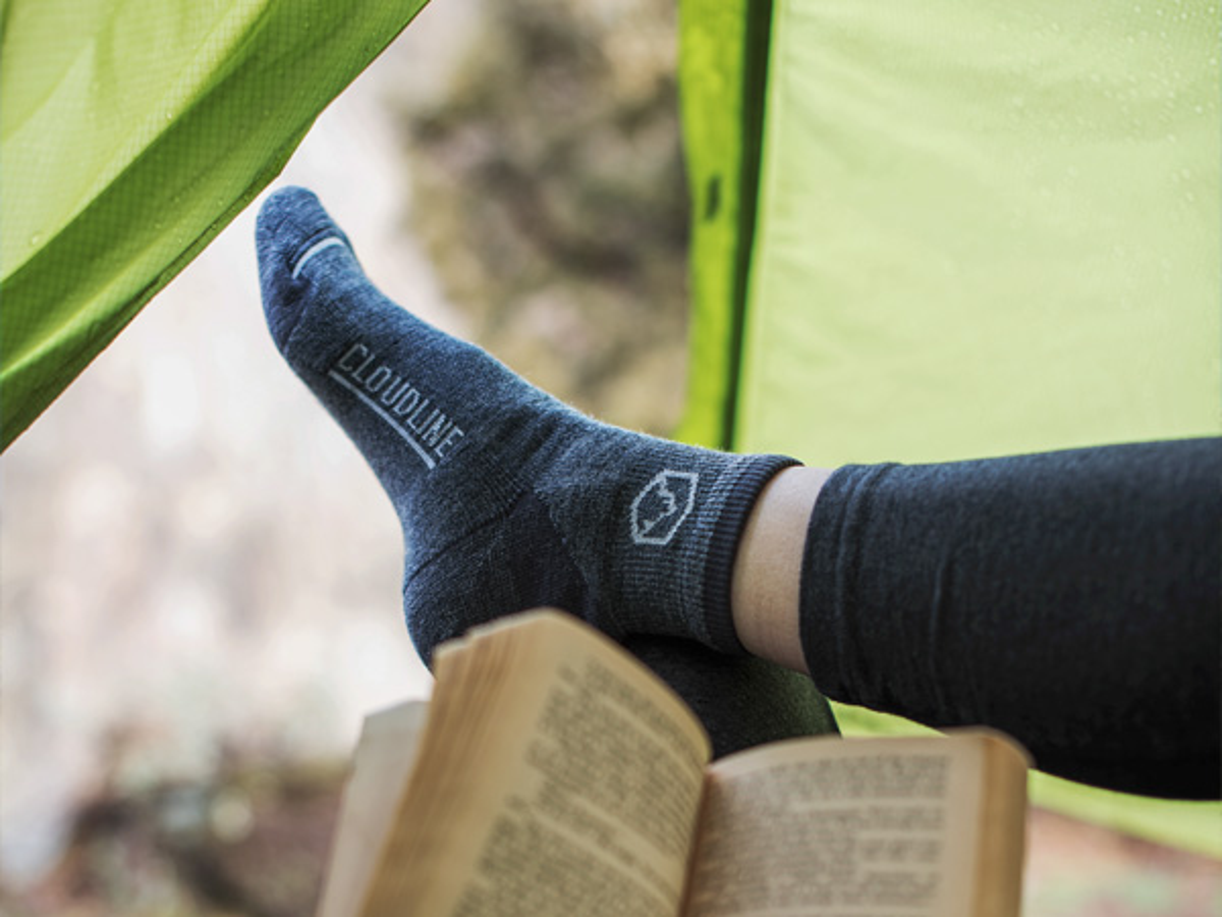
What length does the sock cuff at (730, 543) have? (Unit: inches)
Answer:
My estimate is 3.2 inches.
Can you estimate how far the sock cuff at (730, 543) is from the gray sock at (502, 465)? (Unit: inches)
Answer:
It comes to 6.1 inches.
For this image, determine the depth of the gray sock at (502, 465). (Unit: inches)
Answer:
Roughly 31.9 inches from the viewpoint.
